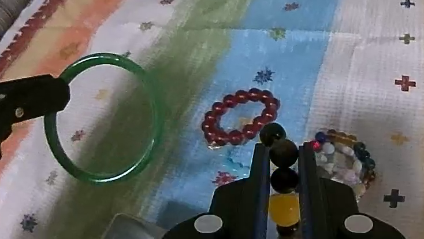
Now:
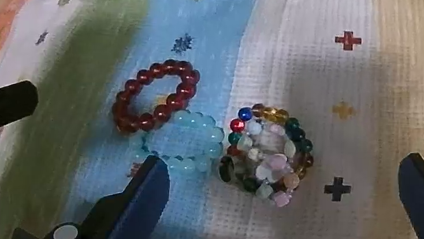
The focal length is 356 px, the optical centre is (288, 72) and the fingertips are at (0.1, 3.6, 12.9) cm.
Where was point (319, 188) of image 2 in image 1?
[379, 197]
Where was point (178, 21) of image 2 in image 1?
[259, 56]
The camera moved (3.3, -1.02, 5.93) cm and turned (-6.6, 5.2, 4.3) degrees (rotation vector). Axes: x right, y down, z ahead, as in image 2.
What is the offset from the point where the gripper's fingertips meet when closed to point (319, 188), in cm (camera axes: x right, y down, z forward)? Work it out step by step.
Same point in image 1: (379, 197)
Lens distortion: too large to triangulate
Depth: about 21.1 cm
Right of the camera: about 1.9 cm
Down from the camera: about 7.1 cm
Offset = (right, down, depth) - fingertips = (1.9, 7.1, 21.1) - (0.1, 3.6, 12.9) = (1.8, 3.5, 8.2) cm
Is that point where the fingertips would close? no
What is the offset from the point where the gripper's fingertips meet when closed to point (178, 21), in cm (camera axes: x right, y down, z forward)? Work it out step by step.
Same point in image 1: (259, 56)
Lens distortion: too large to triangulate
Depth: about 31.7 cm
Right of the camera: about -10.2 cm
Down from the camera: about -4.8 cm
Offset = (right, down, depth) - fingertips = (-10.2, -4.8, 31.7) - (0.1, 3.6, 12.9) = (-10.3, -8.4, 18.8) cm
Is that point where the fingertips would close? no
